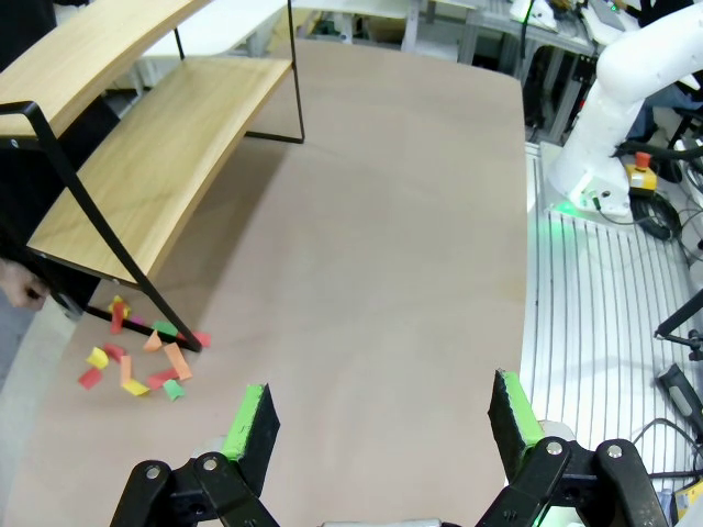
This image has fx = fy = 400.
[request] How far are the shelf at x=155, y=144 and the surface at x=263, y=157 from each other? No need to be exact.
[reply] 239 mm.
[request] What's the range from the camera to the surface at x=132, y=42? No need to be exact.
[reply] 236 mm.
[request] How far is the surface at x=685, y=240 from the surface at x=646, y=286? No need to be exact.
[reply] 241 mm.
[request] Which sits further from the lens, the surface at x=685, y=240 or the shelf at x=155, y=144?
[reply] The surface at x=685, y=240.
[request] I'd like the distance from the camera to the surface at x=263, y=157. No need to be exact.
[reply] 656 mm.
